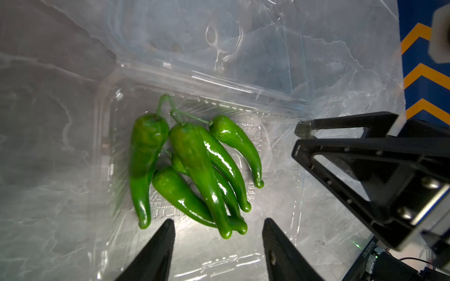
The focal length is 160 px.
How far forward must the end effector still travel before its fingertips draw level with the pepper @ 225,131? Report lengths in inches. Around 2.7 in.
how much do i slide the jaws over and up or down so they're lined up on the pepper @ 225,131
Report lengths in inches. 0.2 in right / 1.1 in up.
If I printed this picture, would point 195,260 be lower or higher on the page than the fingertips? Lower.
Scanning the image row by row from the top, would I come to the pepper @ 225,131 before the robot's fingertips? Yes.
